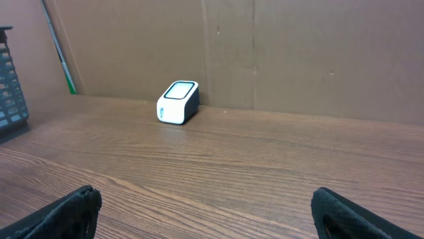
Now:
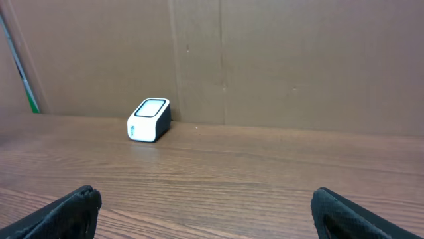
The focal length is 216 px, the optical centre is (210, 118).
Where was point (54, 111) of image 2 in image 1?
[89, 93]
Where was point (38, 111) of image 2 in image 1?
[74, 92]
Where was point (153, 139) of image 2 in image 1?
[181, 122]
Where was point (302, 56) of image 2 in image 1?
[343, 37]
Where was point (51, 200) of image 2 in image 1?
[89, 173]
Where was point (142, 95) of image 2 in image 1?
[171, 78]
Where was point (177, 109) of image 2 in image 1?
[206, 92]
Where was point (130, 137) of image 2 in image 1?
[160, 118]
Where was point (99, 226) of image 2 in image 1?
[131, 201]
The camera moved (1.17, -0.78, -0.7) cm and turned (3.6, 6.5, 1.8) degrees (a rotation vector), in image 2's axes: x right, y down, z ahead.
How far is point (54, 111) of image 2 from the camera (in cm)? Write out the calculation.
Same point in image 1: (89, 93)
Lens distortion: small
Corrected for the turn = (89, 93) rotated by (-3.6, -6.5, -1.8) degrees = (55, 110)
Disparity in x = 55 - 54 = 1 px, too small to triangulate
Estimated depth ≈ 93.1 cm
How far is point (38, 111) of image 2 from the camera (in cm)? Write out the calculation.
Same point in image 1: (74, 92)
Lens distortion: small
Corrected for the turn = (74, 92) rotated by (-3.6, -6.5, -1.8) degrees = (37, 109)
Disparity in y = 109 - 111 = -2 px, too small to triangulate
Estimated depth ≈ 97.6 cm
